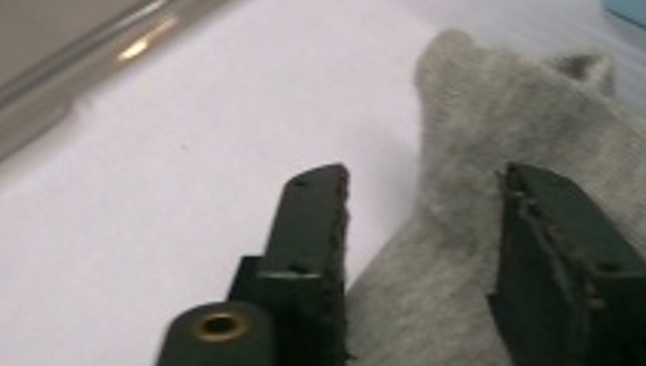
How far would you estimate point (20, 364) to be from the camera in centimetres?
12.8

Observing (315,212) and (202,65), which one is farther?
(202,65)

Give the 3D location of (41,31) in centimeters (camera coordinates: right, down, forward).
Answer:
(-7.6, -4.1, 18.3)

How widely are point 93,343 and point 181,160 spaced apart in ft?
0.144

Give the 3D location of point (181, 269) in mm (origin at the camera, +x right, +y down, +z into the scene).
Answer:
(-28, 17, 134)

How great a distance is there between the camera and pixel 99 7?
0.609ft

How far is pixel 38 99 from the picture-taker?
0.536 feet

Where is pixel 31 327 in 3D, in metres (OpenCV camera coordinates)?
(-0.056, 0.028, 0.132)

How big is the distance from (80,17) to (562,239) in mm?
153

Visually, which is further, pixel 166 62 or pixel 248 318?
pixel 166 62

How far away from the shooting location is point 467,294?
0.323ft

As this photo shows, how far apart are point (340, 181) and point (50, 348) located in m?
0.071

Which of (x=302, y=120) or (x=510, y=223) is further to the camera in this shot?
(x=302, y=120)

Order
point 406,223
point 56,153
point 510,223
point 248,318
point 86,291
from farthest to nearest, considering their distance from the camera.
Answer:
point 56,153 > point 86,291 > point 406,223 > point 510,223 > point 248,318

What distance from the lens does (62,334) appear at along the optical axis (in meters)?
0.130

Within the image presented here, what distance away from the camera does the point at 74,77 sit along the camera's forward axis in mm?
166

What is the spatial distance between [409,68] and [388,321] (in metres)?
0.076

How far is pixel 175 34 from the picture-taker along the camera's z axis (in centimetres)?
17.7

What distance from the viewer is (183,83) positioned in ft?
0.544

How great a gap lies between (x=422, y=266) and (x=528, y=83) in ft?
0.106

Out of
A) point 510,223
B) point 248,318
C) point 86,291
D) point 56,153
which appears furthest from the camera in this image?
point 56,153

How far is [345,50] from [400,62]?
0.57 inches

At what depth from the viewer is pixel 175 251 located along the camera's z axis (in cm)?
13.7
